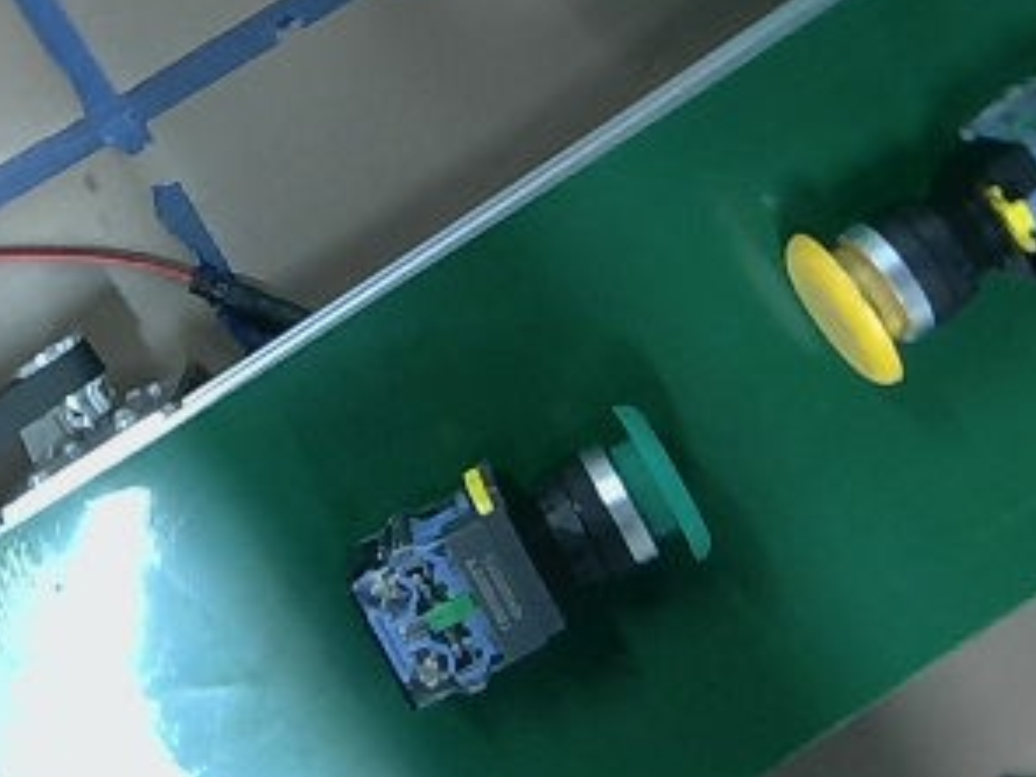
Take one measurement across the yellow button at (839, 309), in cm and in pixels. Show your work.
True size ≈ 3.9 cm
Edges: (791, 243), (892, 382)
Size in pixels = √((892 − 791)² + (382 − 243)²) = 172 px
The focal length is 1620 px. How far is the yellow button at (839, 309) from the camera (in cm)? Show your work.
Distance from the camera = focal length × true size / size in pixels = 1620 × 3.9 / 172 = 36.7 cm
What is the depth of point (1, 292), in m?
0.445
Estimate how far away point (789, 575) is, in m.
0.387
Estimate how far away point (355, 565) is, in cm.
37.8
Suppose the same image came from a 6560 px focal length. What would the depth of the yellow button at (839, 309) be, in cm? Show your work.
Distance from the camera = focal length × true size / size in pixels = 6560 × 3.9 / 172 = 148.7 cm
